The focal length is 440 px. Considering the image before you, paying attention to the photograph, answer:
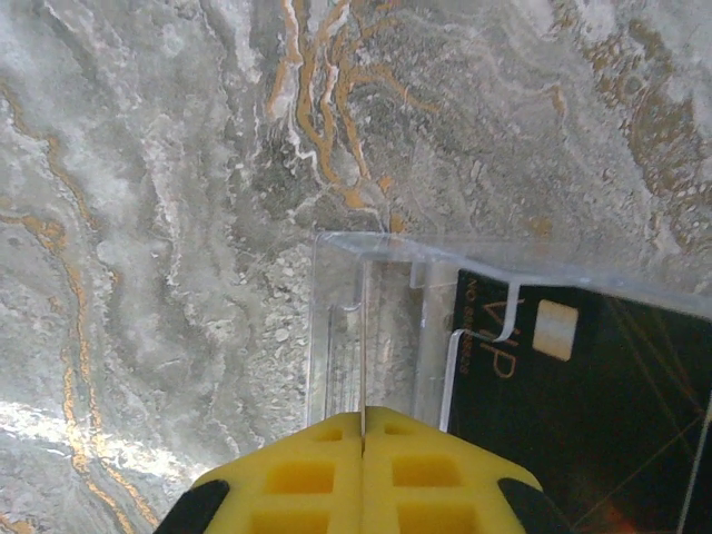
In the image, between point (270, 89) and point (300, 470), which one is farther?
point (270, 89)

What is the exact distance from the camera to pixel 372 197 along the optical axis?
0.125 metres

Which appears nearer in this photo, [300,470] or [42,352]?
[300,470]

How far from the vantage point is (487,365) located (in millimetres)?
101

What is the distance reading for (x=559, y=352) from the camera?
87 millimetres

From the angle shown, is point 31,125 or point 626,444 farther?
point 31,125

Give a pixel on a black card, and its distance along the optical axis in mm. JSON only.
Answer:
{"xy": [579, 378], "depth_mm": 84}

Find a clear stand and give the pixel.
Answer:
[367,300]

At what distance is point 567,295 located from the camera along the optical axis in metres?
0.085

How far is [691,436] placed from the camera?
7.2cm

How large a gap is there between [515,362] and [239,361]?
0.250 feet

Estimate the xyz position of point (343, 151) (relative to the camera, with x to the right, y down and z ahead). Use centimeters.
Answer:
(-0.4, -3.2, 12.1)

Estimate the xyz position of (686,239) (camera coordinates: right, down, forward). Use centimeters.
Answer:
(11.8, -1.0, 15.4)

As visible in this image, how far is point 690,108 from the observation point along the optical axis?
0.469 ft

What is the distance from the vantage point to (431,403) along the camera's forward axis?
0.469 feet

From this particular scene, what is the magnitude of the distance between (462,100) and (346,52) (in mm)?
36

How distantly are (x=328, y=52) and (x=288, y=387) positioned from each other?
0.096 meters

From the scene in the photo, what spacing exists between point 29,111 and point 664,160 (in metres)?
0.186

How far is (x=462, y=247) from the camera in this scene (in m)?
0.135
